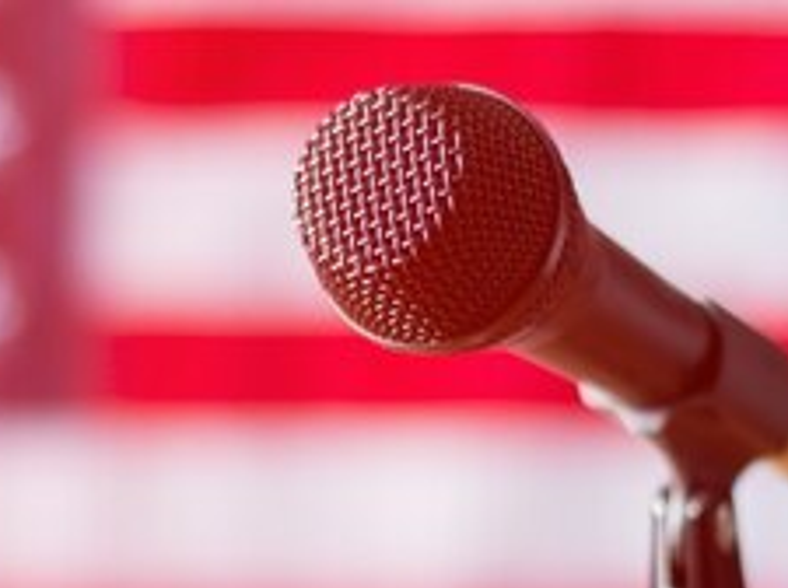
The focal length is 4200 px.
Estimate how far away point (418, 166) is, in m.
0.790
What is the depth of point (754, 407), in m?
0.863
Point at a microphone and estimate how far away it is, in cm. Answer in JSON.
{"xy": [534, 274], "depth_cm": 79.1}
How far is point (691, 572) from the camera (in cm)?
85.7
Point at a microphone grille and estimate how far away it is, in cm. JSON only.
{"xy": [432, 215], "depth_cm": 78.7}
